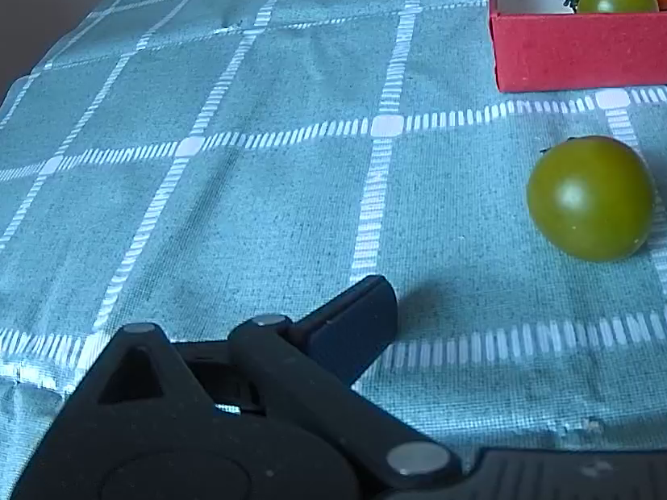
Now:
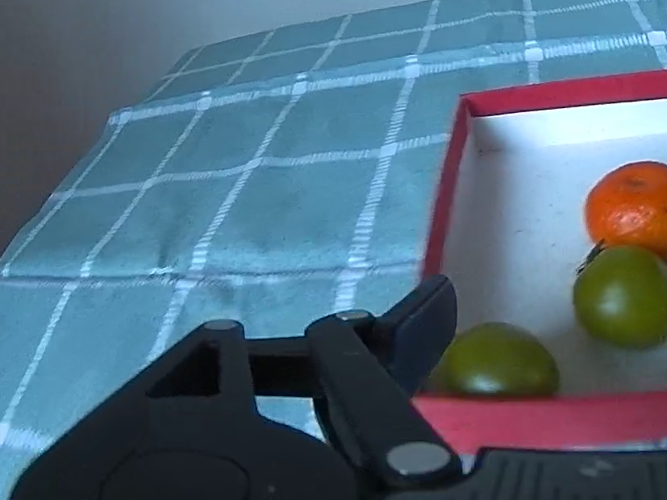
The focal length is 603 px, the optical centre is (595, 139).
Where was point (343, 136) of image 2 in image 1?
out of view
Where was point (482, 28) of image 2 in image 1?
out of view
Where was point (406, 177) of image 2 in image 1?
out of view
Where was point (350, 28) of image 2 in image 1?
out of view
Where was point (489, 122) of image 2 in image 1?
out of view
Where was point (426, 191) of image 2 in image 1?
out of view
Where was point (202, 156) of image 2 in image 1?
out of view
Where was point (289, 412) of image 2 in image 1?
[370, 79]
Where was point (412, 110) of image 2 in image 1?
out of view
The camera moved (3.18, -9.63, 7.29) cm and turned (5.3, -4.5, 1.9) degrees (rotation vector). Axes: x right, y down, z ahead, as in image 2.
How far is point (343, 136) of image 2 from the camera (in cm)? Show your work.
In image 1: out of view, so can't triangulate
Estimated depth ≈ 35.5 cm
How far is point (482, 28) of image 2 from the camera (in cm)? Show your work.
In image 1: out of view, so can't triangulate
Estimated depth ≈ 49.7 cm
